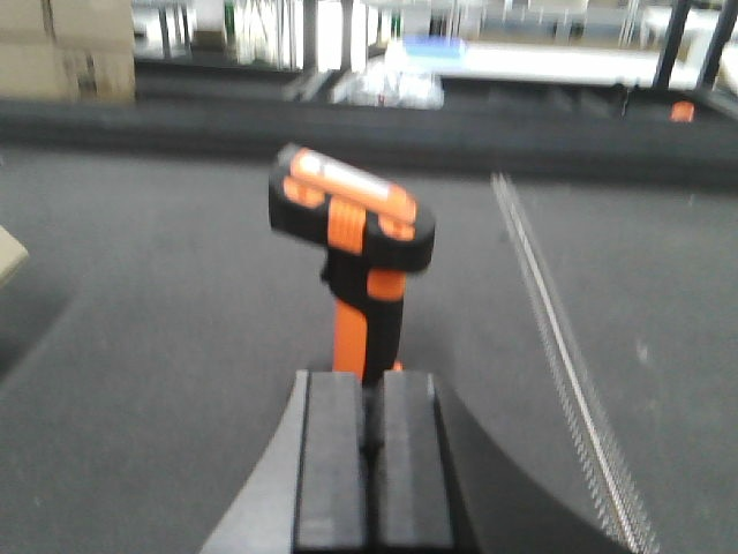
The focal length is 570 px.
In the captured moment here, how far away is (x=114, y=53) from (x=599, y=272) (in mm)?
929

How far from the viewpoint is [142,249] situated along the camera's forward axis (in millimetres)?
627

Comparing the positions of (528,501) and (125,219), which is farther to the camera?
(125,219)

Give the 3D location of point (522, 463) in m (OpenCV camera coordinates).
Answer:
(0.104, 0.136, 0.385)

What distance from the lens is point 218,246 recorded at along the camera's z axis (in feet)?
2.096

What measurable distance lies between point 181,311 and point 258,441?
182 mm

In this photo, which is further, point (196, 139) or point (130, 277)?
point (196, 139)

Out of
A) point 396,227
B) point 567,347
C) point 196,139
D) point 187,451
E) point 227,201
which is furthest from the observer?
point 196,139

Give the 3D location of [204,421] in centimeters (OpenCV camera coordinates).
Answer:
(-11.6, 11.4, 40.6)

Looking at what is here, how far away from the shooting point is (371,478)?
9.1cm

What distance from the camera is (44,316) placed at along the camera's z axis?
51.1 cm

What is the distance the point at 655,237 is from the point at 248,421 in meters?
0.548

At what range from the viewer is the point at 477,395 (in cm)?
44.4

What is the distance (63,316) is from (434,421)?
0.498 m

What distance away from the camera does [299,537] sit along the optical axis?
0.255 feet

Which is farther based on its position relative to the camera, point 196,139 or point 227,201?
point 196,139

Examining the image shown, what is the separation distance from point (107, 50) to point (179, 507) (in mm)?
939

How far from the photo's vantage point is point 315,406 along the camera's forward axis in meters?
0.104

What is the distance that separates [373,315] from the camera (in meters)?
0.373

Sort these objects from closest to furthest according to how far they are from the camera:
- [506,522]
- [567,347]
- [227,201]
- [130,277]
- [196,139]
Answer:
[506,522], [567,347], [130,277], [227,201], [196,139]

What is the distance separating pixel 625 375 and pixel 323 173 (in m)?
0.307

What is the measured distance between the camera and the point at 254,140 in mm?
883

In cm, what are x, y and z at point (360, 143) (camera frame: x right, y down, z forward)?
(-1.2, -17.9, 87.1)
